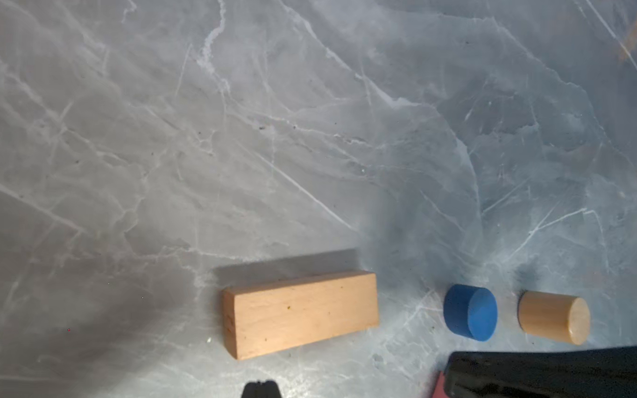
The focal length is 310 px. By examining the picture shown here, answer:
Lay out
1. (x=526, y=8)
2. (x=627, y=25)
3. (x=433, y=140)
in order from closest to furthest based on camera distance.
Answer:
(x=433, y=140) → (x=526, y=8) → (x=627, y=25)

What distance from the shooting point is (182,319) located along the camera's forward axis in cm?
11.9

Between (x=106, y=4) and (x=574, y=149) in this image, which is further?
(x=574, y=149)

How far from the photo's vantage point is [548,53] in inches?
12.52

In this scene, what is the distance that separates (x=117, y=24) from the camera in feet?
0.38

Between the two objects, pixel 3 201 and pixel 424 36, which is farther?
pixel 424 36

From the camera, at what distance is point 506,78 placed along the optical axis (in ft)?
0.91

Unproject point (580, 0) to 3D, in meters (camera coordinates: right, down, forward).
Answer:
(0.243, -0.175, 0.363)

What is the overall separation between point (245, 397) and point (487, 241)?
0.702ft

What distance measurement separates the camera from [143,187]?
116 millimetres

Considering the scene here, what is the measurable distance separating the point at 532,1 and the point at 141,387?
1.260 feet

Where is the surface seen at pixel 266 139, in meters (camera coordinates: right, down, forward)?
(-0.026, -0.026, 0.150)

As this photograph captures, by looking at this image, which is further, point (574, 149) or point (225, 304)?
point (574, 149)

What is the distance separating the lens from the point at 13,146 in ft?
0.30

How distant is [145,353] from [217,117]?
0.10m

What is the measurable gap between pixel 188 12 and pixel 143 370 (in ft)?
0.46

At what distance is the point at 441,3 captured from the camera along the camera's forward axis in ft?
0.78

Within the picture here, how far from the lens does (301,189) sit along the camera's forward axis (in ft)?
0.52

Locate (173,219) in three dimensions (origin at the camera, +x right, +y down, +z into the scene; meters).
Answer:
(-0.060, 0.008, 0.121)

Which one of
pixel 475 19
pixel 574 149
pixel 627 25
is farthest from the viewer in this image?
pixel 627 25

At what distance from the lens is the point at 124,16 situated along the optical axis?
0.12 m

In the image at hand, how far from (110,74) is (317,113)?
0.10 m

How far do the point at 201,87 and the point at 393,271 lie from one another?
13.8cm
